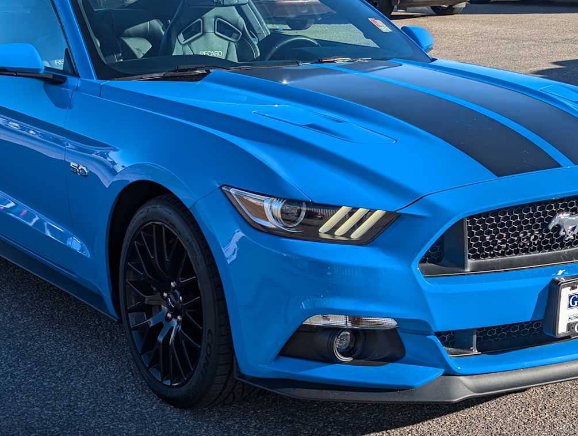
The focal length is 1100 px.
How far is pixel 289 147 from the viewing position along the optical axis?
3.52m

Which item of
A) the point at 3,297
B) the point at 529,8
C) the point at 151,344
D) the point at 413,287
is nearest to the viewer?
the point at 413,287

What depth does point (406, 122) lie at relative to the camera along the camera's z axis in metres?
3.77

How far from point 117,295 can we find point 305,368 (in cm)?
110

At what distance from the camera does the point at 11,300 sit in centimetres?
517

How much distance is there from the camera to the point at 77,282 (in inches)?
177

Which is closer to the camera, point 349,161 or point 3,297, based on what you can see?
point 349,161

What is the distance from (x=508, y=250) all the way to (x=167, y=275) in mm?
1200

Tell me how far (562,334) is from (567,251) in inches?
10.5

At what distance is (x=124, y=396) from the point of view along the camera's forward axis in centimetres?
407

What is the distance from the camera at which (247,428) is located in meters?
3.79

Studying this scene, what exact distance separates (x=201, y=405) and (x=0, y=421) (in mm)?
718

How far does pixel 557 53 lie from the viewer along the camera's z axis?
14345 mm

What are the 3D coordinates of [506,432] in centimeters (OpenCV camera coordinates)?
(74, 73, 374)

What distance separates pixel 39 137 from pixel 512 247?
207 centimetres

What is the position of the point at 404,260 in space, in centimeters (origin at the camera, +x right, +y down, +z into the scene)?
(34, 13, 328)

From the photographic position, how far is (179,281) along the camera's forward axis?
149 inches

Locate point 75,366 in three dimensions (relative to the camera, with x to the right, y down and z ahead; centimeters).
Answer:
(-85, 59, 436)

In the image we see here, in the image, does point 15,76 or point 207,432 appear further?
point 15,76

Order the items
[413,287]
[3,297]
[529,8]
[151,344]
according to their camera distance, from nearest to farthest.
1. [413,287]
2. [151,344]
3. [3,297]
4. [529,8]

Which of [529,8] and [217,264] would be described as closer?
[217,264]

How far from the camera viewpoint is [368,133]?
367cm

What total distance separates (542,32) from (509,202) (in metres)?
14.3
